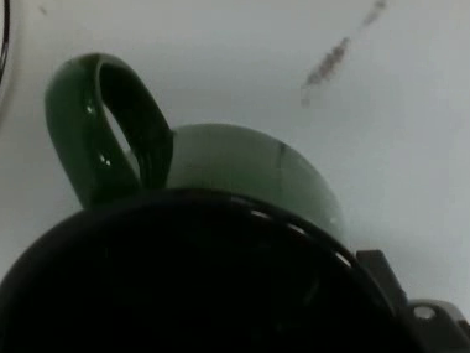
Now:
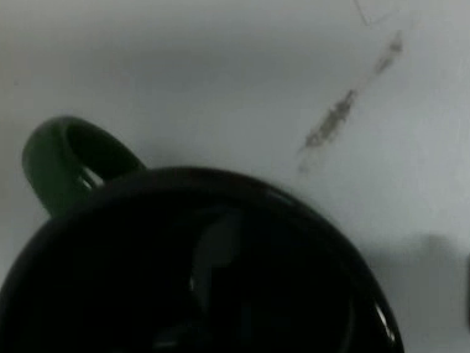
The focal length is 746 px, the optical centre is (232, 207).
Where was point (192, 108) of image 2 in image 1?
[218, 52]
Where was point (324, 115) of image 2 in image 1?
[323, 58]
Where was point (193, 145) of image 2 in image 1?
[218, 82]
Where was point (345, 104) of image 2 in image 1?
[340, 49]
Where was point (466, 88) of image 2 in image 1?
[436, 38]
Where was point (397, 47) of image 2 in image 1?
[382, 4]
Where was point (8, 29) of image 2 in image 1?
out of view
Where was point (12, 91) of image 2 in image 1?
[76, 38]
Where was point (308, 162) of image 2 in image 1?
[309, 97]
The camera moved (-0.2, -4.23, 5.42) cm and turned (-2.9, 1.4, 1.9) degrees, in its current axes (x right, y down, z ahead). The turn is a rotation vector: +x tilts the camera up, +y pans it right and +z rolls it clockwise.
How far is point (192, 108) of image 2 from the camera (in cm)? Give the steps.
In image 1: (218, 52)
Lens distortion: small
Corrected for the turn = (218, 52) rotated by (2.9, -1.4, -1.9) degrees = (194, 13)
Disparity in y = 13 - 108 = -95 px
Pixels from centre = 13 - 207 = -194 px
Depth = (focal length · move down - pixels from centre · move ahead) / disparity = (746 · (-4.23) - (-194) · 5.42) / (-95) = (-3155.58 - (-1051.48)) / (-95) = -2104.1 / (-95) = 22.1 cm
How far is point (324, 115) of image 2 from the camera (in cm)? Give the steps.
In image 1: (323, 58)
Lens distortion: small
Corrected for the turn = (323, 58) rotated by (2.9, -1.4, -1.9) degrees = (300, 16)
Disparity in y = 16 - 115 = -99 px
Pixels from centre = 16 - 207 = -191 px
Depth = (focal length · move down - pixels from centre · move ahead) / disparity = (746 · (-4.23) - (-191) · 5.42) / (-99) = (-3155.58 - (-1035.22)) / (-99) = -2120.36 / (-99) = 21.4 cm
